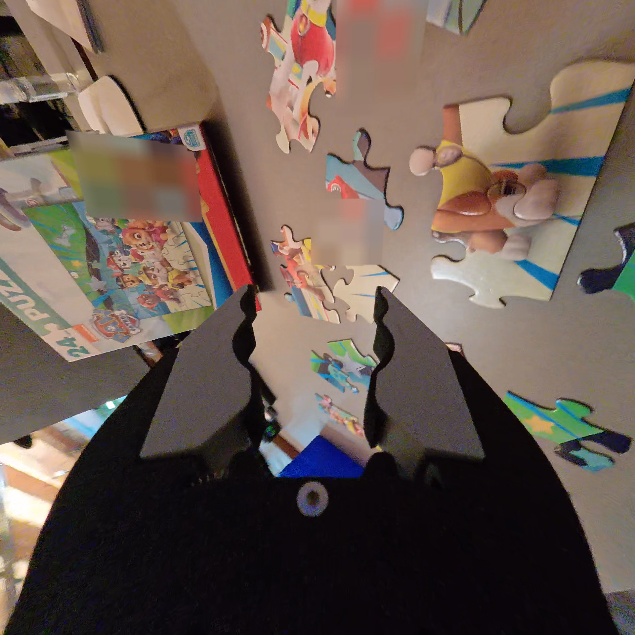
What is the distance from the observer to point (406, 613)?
0.125ft

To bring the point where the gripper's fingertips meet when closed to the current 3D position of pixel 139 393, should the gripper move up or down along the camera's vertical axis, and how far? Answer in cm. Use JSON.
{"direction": "down", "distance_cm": 3.6}

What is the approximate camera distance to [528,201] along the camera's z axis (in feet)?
0.384

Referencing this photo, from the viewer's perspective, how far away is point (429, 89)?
117 mm

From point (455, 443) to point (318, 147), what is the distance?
0.175 meters

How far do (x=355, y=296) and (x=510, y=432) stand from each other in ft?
0.550

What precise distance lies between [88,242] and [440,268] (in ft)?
0.901

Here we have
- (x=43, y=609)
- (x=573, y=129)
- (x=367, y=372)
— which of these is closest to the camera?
(x=43, y=609)

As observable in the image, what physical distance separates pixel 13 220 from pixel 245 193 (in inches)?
6.82

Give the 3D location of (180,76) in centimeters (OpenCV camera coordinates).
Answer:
(-10.7, -19.0, 20.9)

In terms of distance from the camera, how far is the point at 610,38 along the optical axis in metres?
0.082

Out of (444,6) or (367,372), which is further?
(367,372)

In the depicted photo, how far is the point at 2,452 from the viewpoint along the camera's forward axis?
4.098m

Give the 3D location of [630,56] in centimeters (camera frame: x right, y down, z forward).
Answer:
(9.6, -8.0, 8.2)

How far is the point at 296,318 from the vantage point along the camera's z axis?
31.8 cm

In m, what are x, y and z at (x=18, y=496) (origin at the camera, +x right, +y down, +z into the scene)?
(-4.437, 2.664, 3.956)

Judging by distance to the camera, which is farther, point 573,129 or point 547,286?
point 547,286

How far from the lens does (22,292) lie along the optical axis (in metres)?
0.231

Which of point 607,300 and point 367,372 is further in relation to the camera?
point 367,372

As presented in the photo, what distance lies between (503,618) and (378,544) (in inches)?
0.72

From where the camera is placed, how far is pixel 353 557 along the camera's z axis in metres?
0.043

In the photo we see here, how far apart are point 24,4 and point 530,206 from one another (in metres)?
0.557

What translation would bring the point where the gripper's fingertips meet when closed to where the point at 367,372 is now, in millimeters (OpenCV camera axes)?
(53, 73, 130)

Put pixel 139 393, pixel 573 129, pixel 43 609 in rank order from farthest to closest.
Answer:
pixel 573 129 → pixel 139 393 → pixel 43 609

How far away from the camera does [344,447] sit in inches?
18.68

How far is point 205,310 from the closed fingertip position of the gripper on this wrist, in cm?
18.6

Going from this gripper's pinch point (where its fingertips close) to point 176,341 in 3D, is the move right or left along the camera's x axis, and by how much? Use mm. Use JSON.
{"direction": "left", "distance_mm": 1093}
